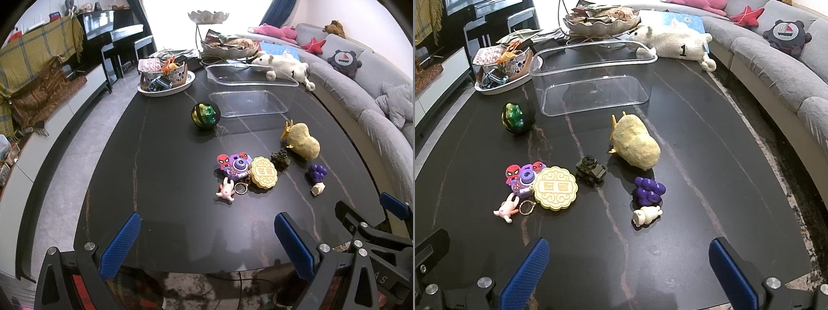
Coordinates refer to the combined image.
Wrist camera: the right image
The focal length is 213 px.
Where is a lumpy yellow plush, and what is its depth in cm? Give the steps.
Position in the image: (637, 145)
Edge pixels: (622, 159), (643, 123)
Size in pixels = √((643 - 622)² + (159 - 123)²) = 42 px
Physical size ≈ 5.5 cm
Distance = focal length · physical size / size in pixels = 213 · 5.5 / 42 = 27.9 cm
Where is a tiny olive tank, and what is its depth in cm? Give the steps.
Position in the image: (591, 170)
Edge pixels: (579, 162), (603, 181)
Size in pixels = √((603 - 579)² + (181 - 162)²) = 31 px
Physical size ≈ 4.1 cm
Distance = focal length · physical size / size in pixels = 213 · 4.1 / 31 = 28.2 cm
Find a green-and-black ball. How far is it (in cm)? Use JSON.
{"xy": [516, 118], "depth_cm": 30.4}
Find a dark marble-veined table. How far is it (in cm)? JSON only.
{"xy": [704, 228], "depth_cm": 24.5}
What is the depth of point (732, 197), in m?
0.275
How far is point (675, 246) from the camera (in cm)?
23.1
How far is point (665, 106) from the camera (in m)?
0.404
